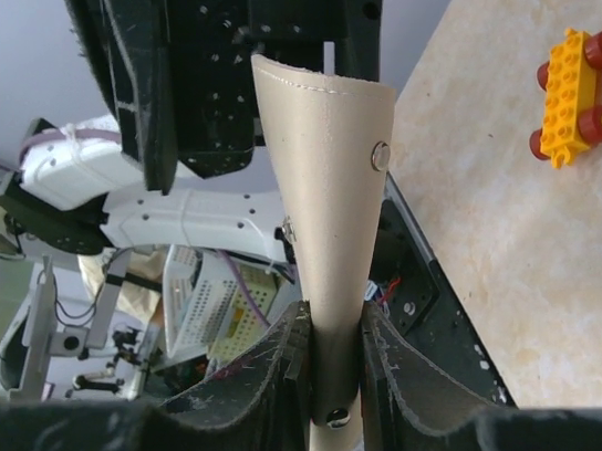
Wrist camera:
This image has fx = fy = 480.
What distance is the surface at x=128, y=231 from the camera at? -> The surface at x=128, y=231 lies at roughly 52.4 centimeters from the camera.
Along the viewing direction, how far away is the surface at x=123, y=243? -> The range from the camera to the surface at x=123, y=243 is 54.1 centimeters.
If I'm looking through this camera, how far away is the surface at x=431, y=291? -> The camera sees the surface at x=431, y=291 at a depth of 48.3 centimeters.
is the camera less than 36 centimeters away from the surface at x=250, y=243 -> No
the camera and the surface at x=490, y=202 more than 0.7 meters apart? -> No
